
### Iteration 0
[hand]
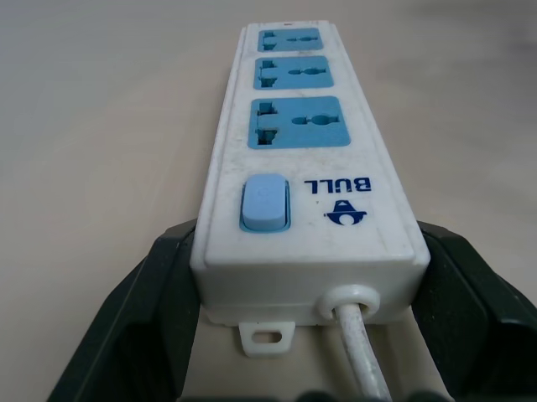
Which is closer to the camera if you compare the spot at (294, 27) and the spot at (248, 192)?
the spot at (248, 192)


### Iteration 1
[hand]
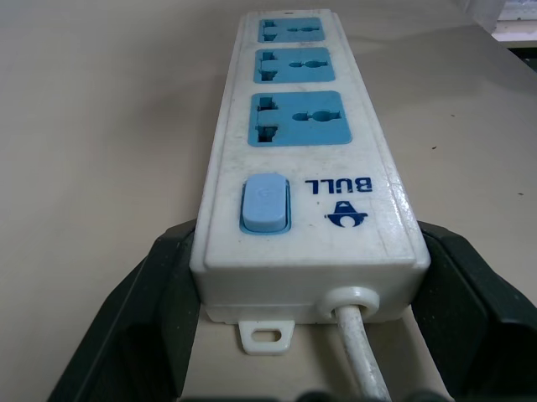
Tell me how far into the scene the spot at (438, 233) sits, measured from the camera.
around 8.0 cm

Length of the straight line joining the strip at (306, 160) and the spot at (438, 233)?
around 4.0 cm

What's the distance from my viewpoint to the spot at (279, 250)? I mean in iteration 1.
around 7.8 cm

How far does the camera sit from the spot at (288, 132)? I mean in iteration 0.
around 11.0 cm

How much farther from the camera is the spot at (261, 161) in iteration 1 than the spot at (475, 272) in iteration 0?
3.3 cm

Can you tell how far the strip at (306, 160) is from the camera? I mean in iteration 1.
around 9.8 cm

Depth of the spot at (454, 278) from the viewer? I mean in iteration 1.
around 6.9 cm

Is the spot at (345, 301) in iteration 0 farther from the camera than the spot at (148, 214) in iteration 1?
no

